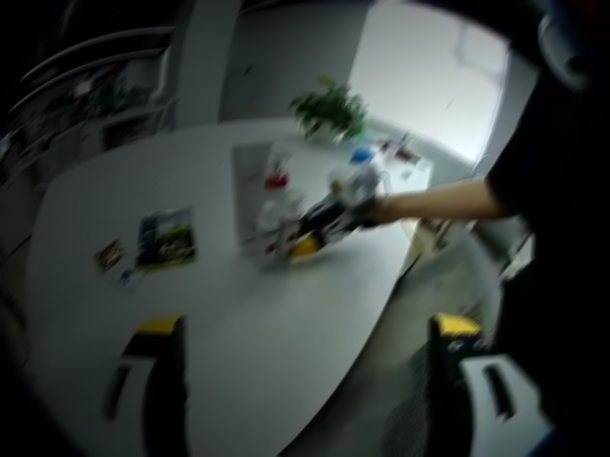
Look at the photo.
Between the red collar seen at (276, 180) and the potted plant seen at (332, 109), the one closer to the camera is the red collar.
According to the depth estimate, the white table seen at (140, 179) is 45cm from the camera.
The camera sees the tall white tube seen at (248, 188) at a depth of 26cm.
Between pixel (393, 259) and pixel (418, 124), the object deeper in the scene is pixel (418, 124).
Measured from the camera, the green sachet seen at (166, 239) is 32cm away.
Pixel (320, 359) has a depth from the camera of 23cm.
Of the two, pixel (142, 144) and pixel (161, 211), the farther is pixel (142, 144).
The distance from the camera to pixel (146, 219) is 34cm.
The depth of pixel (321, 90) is 227cm.
